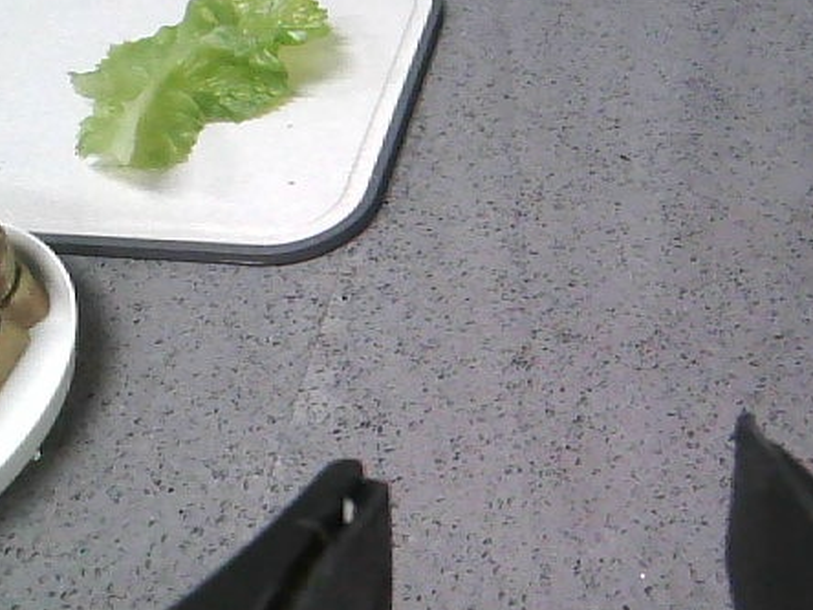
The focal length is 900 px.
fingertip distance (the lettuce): 40.8 centimetres.
